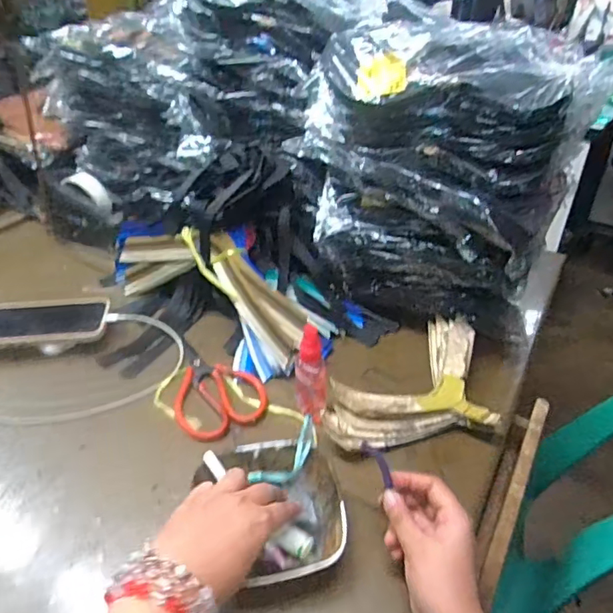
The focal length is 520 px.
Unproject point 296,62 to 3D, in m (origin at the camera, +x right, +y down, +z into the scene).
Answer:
(-0.011, -0.294, 0.634)

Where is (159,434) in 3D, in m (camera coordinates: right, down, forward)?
(-0.156, 0.137, 0.555)

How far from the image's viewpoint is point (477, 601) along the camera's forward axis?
363mm

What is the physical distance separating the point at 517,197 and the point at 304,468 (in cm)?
36.3

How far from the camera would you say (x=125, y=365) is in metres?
0.655

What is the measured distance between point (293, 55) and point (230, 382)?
40.6cm

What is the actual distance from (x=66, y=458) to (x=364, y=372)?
34.1cm

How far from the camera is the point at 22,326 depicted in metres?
0.695

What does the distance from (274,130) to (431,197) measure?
0.290 meters

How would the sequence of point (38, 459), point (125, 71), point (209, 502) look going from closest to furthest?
point (209, 502)
point (38, 459)
point (125, 71)

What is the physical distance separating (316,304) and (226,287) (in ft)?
0.412

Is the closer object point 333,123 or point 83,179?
point 333,123

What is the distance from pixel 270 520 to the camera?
1.236 feet

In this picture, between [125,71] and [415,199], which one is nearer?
[415,199]

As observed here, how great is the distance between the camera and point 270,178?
0.685 meters

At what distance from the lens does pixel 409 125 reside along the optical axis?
54.2 centimetres

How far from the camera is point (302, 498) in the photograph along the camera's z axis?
1.546 feet

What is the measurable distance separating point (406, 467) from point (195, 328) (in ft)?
1.126

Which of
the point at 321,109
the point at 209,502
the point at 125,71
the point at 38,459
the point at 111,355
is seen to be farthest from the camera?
the point at 125,71

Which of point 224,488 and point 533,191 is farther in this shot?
point 533,191

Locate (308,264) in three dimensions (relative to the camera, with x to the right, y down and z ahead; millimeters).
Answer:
(4, -57, 699)

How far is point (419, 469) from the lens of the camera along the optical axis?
1.701 ft

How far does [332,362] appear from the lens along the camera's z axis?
25.83 inches
